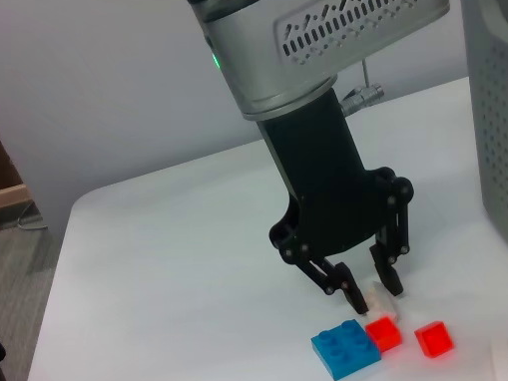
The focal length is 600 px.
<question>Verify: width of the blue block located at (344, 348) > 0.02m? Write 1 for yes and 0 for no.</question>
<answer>1</answer>
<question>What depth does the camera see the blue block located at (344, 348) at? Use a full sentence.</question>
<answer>The blue block located at (344, 348) is at a depth of 0.364m.</answer>
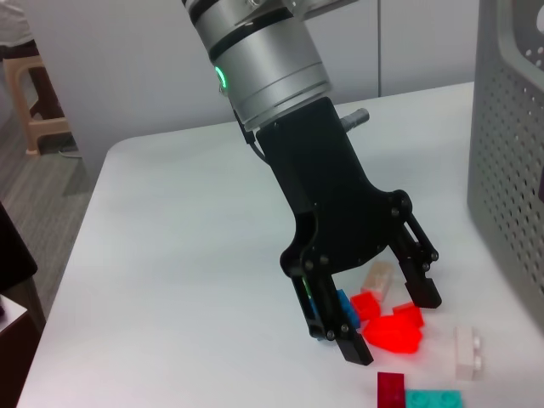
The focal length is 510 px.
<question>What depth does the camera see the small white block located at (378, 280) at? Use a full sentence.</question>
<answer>The small white block located at (378, 280) is at a depth of 0.376m.</answer>
